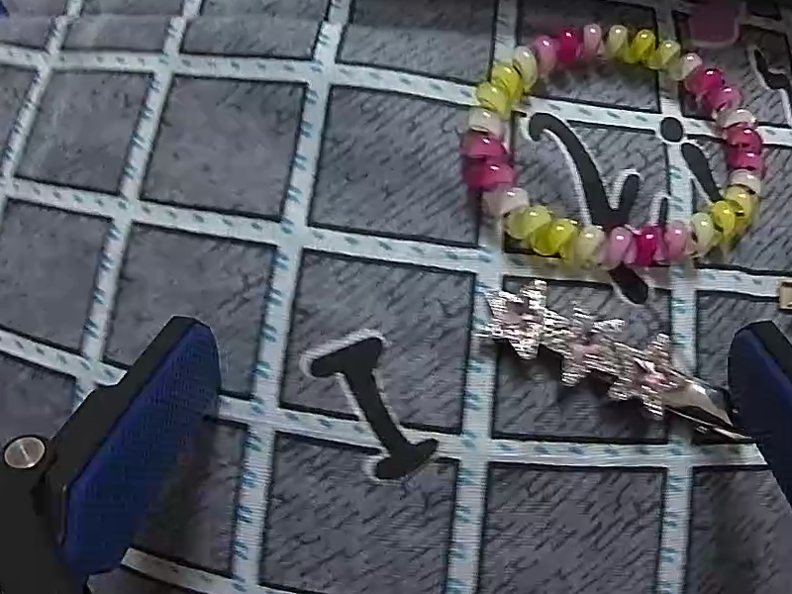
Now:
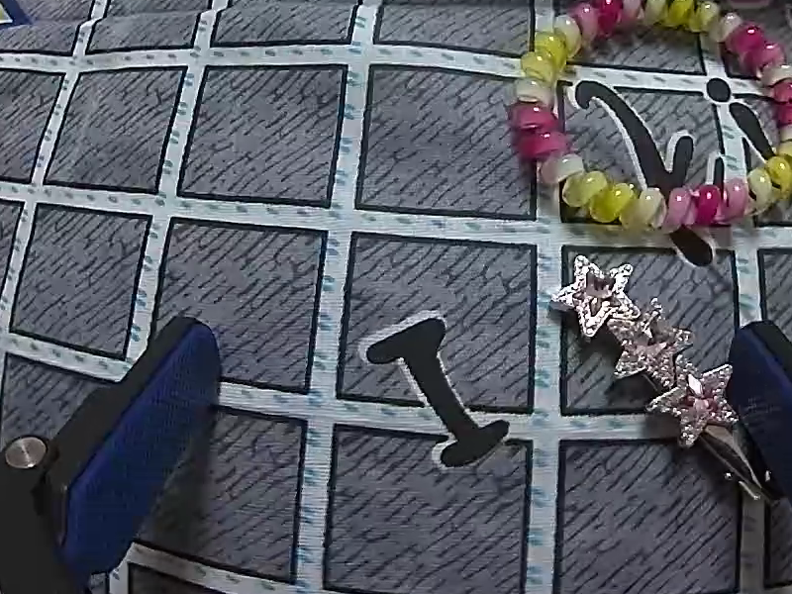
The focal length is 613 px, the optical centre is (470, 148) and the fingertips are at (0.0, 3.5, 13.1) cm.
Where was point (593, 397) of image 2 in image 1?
[522, 423]
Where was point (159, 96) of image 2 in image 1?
[127, 100]
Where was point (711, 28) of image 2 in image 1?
[670, 66]
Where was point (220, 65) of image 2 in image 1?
[186, 74]
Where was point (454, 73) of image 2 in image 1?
[411, 98]
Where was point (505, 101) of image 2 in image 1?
[458, 129]
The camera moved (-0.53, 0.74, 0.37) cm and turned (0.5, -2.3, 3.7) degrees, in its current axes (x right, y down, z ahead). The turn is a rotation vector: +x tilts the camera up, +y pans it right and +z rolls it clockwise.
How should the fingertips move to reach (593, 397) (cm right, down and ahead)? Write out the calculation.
Same point in image 1: (522, 423)
Lens distortion: too large to triangulate
Estimated depth ≈ 10.9 cm
Right of the camera ≈ 2.4 cm
Down from the camera ≈ 4.8 cm
From the fingertips = (right, down, depth) − fingertips = (2.4, 4.8, 10.9) − (0.0, 3.5, 13.1) = (2.4, 1.3, -2.2) cm
Would the fingertips close on that exact spot? maybe
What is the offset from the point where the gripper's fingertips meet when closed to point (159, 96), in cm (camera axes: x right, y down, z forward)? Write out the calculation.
Same point in image 1: (127, 100)
Lens distortion: too large to triangulate
Estimated depth ≈ 14.0 cm
Right of the camera ≈ -7.8 cm
Down from the camera ≈ -1.3 cm
From the fingertips = (right, down, depth) − fingertips = (-7.8, -1.3, 14.0) − (0.0, 3.5, 13.1) = (-7.8, -4.8, 0.9) cm
Would the fingertips close on that exact spot? no
